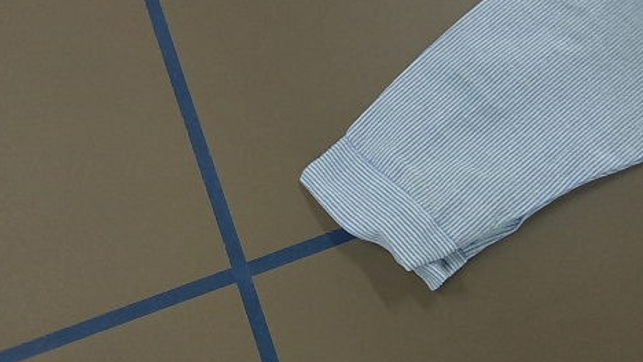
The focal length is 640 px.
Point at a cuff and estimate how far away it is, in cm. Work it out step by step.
Position in the image: (374, 211)
Edge pixels: (318, 158), (448, 276)
Span in pixels = sqrt((448 - 318)^2 + (276 - 158)^2) = 176 px
True span: about 11.3 cm
Depth = focal length * true span / span in pixels = 640 * 11.3 / 176 = 41.1 cm
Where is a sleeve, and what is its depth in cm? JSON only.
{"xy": [628, 40], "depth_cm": 44.2}
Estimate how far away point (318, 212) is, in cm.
41.8
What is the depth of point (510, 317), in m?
0.398
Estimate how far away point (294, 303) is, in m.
0.402
